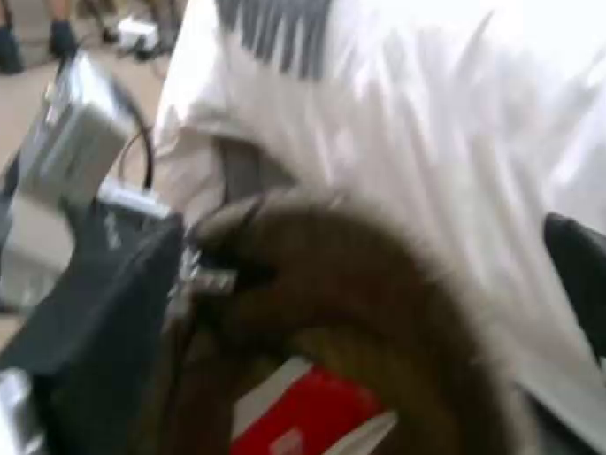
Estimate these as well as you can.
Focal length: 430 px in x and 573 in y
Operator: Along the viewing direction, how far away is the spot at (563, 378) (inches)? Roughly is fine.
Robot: 14 inches
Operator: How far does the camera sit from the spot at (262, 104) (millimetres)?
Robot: 797 millimetres
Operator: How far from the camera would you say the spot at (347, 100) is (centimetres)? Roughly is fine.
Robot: 60 centimetres
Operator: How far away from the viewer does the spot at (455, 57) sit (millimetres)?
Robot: 451 millimetres
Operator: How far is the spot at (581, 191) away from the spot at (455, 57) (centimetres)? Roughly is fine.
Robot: 17 centimetres
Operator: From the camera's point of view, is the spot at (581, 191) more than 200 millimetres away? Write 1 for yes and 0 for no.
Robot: 1
